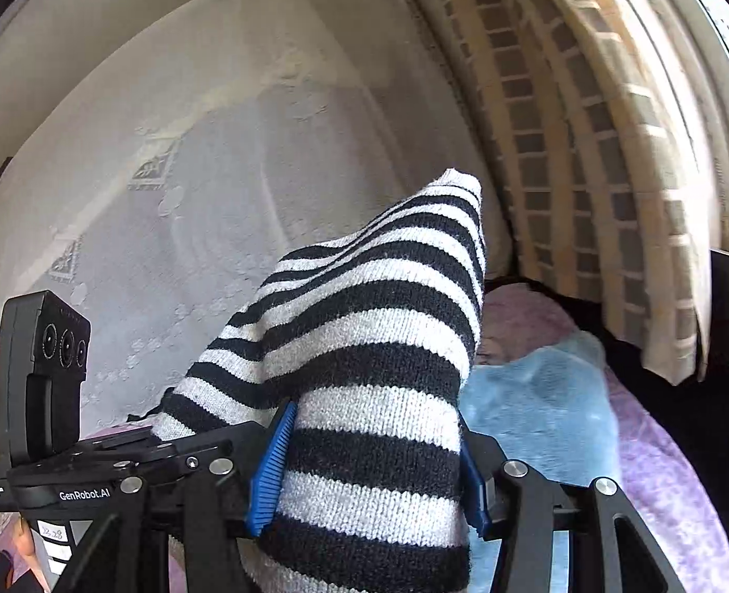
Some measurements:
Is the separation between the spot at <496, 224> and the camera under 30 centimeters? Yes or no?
no

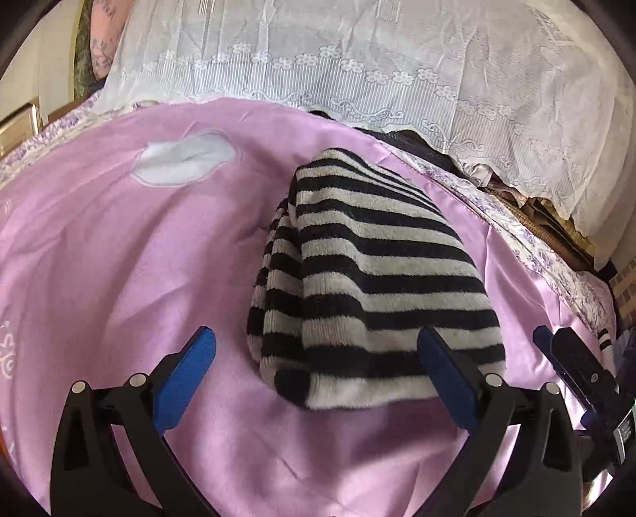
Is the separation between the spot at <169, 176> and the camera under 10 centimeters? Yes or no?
no

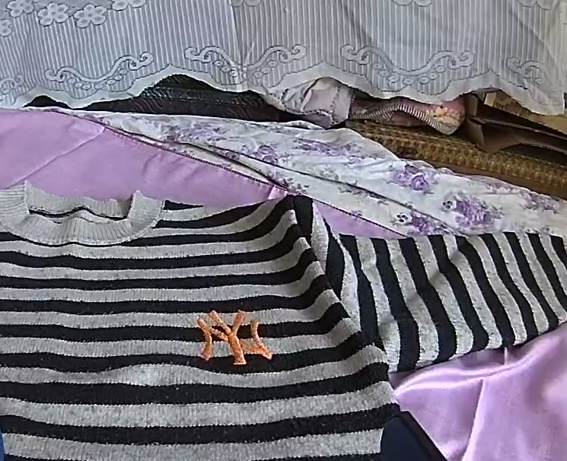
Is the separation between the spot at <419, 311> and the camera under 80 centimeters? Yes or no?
yes

